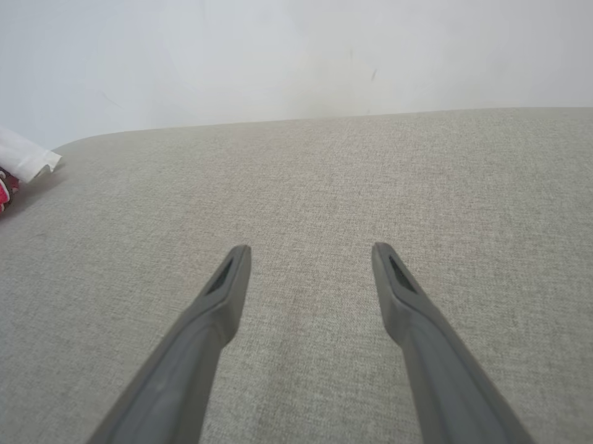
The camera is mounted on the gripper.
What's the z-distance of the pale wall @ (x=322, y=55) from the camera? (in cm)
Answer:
I'd say 50.1 cm.
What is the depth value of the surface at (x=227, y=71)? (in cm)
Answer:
About 57.6 cm from the camera.
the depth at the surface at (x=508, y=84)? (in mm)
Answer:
Roughly 430 mm from the viewpoint.
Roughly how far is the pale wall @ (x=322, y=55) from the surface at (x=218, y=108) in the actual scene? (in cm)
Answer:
About 23.6 cm.
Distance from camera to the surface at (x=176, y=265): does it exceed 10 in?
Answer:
no
